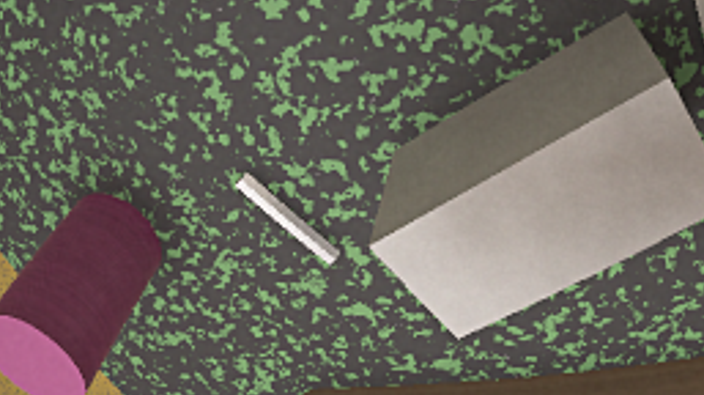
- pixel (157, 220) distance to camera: 27.6 centimetres
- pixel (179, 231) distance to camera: 27.7 centimetres
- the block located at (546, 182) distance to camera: 16.4 centimetres
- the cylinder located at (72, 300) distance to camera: 22.6 centimetres
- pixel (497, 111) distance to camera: 19.7 centimetres
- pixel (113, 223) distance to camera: 26.1 centimetres
